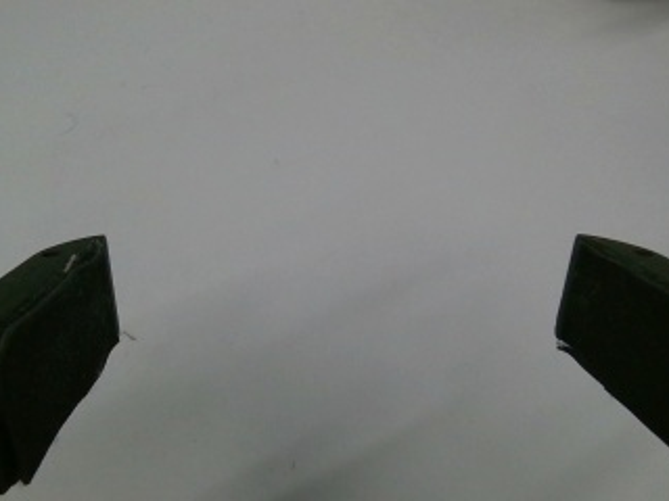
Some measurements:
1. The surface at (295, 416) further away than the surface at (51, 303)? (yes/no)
Yes
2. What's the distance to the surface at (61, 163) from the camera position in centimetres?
19.8
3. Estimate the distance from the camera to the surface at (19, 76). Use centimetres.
23.6
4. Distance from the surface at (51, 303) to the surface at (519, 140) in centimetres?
21.2
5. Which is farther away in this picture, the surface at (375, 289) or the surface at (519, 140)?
surface at (519, 140)
